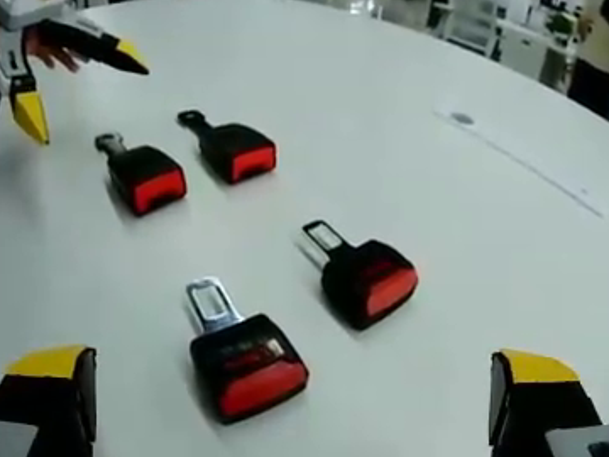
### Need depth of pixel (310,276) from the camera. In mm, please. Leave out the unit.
247

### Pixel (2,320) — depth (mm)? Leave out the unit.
174

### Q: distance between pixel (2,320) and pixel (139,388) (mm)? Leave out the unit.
114

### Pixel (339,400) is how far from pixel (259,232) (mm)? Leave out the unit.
139

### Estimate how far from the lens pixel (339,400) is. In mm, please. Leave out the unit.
183

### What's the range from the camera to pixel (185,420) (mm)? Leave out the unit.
162

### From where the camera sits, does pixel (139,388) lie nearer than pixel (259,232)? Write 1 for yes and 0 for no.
1

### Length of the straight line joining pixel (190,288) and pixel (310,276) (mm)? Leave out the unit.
81

